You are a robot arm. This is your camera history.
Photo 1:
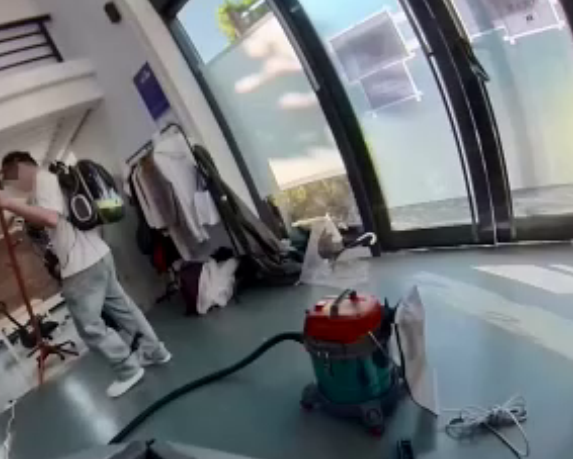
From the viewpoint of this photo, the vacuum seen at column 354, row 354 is 1.0 m away.
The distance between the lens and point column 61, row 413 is 1.4 m.
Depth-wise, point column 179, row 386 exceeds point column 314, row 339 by 0.4 m.
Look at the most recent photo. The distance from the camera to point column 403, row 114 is 2.0 m.
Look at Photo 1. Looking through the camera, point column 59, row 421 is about 1.3 m away.
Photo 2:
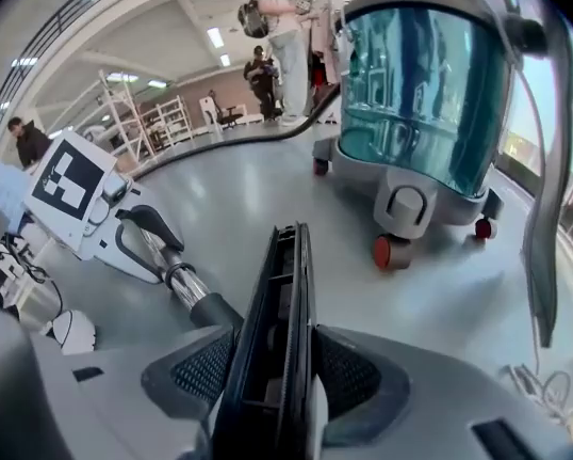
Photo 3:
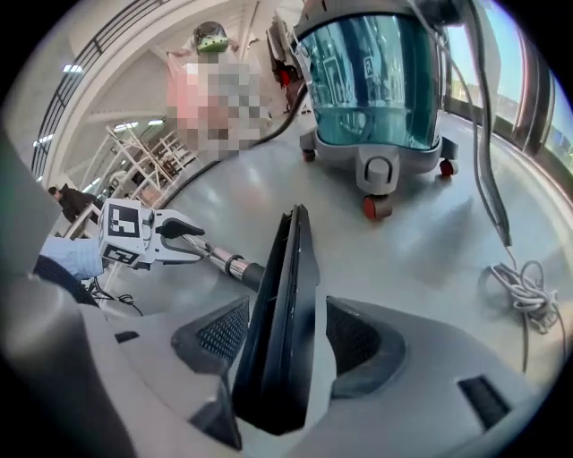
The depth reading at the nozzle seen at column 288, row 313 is 0.1 m.
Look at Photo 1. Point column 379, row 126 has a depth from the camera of 2.1 m.
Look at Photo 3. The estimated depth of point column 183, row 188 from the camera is 0.9 m.
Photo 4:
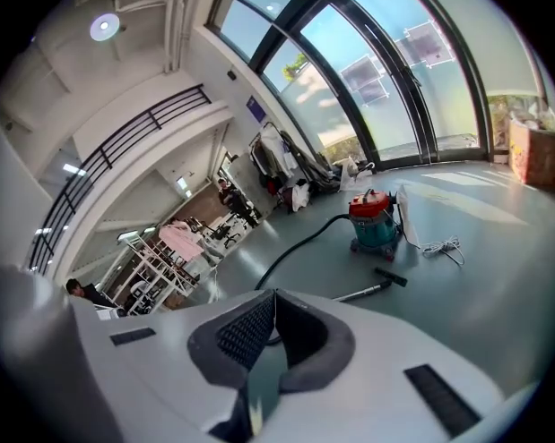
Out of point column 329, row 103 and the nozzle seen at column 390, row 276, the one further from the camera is point column 329, row 103.
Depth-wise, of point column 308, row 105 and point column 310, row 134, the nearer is point column 308, row 105.
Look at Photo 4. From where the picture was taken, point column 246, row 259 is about 2.1 m away.
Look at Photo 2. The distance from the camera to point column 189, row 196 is 0.4 m.
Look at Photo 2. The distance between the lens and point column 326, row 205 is 0.3 m.
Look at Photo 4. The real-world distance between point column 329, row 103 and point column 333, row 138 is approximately 0.6 m.
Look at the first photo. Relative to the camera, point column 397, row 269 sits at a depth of 2.1 m.
